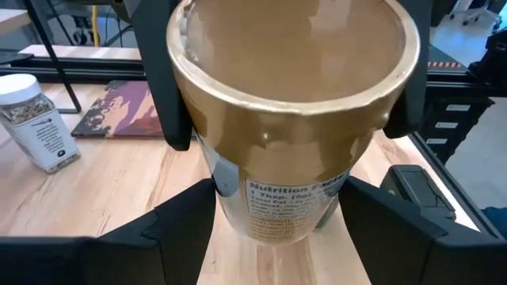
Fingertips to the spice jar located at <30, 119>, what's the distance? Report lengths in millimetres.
291 mm

